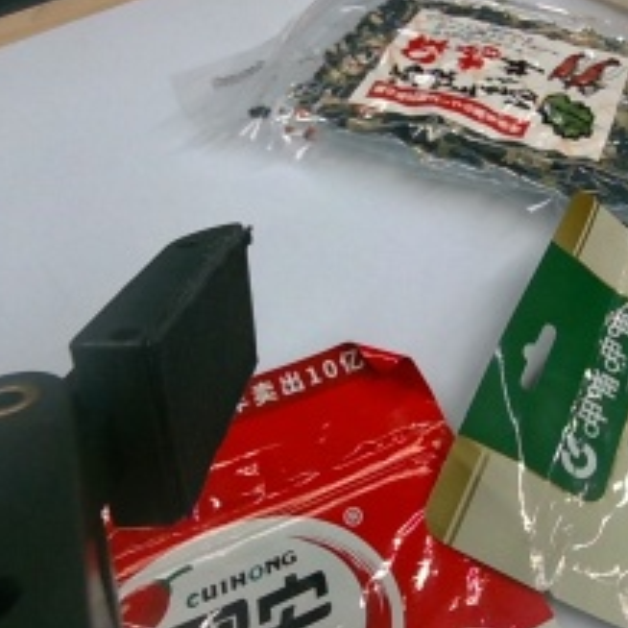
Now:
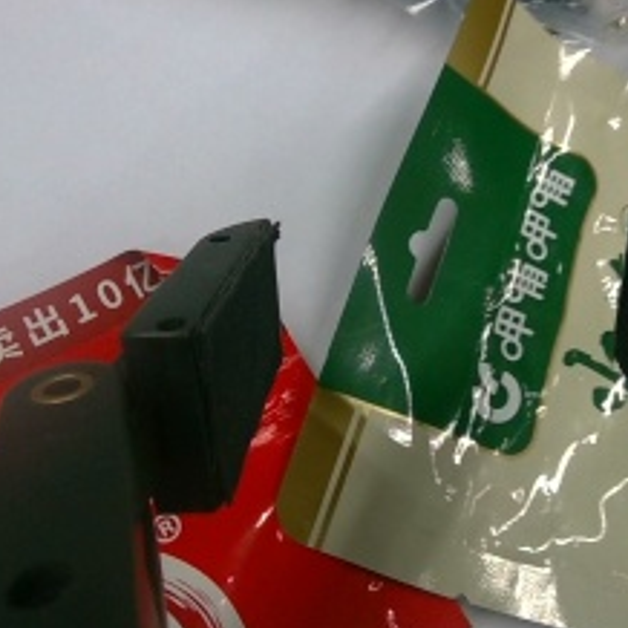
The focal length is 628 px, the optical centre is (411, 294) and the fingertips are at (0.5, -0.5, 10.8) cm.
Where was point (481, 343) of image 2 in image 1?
[569, 420]
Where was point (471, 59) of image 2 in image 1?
[568, 238]
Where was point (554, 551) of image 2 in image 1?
[618, 577]
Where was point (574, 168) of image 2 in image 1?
out of view
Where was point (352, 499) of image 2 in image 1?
[475, 514]
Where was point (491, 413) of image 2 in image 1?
[574, 470]
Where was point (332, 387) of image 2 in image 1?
[467, 436]
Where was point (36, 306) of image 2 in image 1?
[287, 371]
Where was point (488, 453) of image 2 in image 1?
[571, 497]
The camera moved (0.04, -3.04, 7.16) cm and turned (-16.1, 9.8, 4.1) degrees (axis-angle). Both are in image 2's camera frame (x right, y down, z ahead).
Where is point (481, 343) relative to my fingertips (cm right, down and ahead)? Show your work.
Same point in image 1: (569, 420)
Lens distortion: small
Corrected for the turn = (569, 420) rotated by (16.1, -9.8, -4.1) degrees = (458, 233)
Shift in y = 233 - 343 = -110 px
Pixels from centre = 233 - 294 = -61 px
Depth = (focal length * move down - pixels from centre * move ahead) / shift = (628 * (-3.04) - (-61) * 7.16) / (-110) = (-1909.12 - (-436.76)) / (-110) = -1472.36 / (-110) = 13.4 cm
Right of the camera = (x - centre x) * depth / focal length = (481 - 411) * 13.4 / 628 = 1.5 cm
Down from the camera = (y - centre y) * depth / focal length = (343 - 294) * 13.4 / 628 = 1.0 cm
From the fingertips = (right, down, depth) - fingertips = (1.5, 1.0, 13.4) - (0.5, -0.5, 10.8) = (1.0, 1.5, 2.6) cm
Between the fingers? no
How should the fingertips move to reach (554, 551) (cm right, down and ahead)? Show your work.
Same point in image 1: (618, 577)
Lens distortion: small
Corrected for the turn = (618, 577) rotated by (16.1, -9.8, -4.1) degrees = (504, 367)
Shift in y = 367 - 551 = -184 px
Pixels from centre = 367 - 294 = 73 px
Depth = (focal length * move down - pixels from centre * move ahead) / shift = (628 * (-3.04) - 73 * 7.16) / (-184) = (-1909.12 - 522.68) / (-184) = -2431.8 / (-184) = 13.2 cm
Right of the camera = (x - centre x) * depth / focal length = (554 - 411) * 13.2 / 628 = 3.0 cm
Down from the camera = (y - centre y) * depth / focal length = (551 - 294) * 13.2 / 628 = 5.4 cm
From the fingertips = (right, down, depth) - fingertips = (3.0, 5.4, 13.2) - (0.5, -0.5, 10.8) = (2.5, 5.9, 2.4) cm
Between the fingers? no
